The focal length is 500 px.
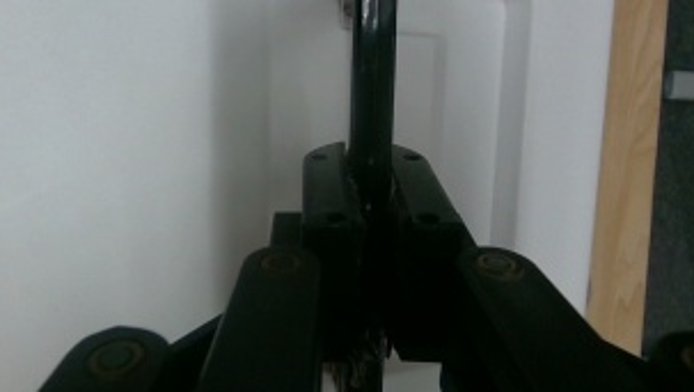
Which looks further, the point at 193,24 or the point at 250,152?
the point at 250,152

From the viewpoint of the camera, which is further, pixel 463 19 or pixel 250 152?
pixel 463 19

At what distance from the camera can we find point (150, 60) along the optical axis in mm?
246

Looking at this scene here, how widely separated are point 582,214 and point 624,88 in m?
0.100

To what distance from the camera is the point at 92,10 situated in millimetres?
231

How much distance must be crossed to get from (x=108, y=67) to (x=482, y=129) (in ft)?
0.760

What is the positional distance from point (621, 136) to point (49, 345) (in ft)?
1.339

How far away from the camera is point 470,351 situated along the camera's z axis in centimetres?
7.4

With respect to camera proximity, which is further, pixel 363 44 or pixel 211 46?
pixel 211 46

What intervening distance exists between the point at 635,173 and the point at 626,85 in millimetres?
69

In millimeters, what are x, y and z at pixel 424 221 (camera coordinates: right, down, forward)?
(13, 4, 83)

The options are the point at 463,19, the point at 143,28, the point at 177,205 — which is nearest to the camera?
the point at 143,28

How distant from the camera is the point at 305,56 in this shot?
27.9 centimetres

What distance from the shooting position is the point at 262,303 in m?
0.066

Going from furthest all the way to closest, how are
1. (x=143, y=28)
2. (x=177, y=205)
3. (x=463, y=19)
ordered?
(x=463, y=19)
(x=177, y=205)
(x=143, y=28)

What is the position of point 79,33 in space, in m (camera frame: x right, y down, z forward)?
(-0.132, -0.080, 0.231)

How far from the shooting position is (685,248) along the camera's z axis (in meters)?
1.397

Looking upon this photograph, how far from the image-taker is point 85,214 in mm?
248

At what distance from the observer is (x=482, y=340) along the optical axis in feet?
0.220

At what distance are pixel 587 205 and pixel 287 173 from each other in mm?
235

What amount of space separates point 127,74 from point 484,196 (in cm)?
23.8

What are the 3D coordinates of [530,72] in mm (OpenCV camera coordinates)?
(123, -84, 341)

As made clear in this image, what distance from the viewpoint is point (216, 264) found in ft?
0.921
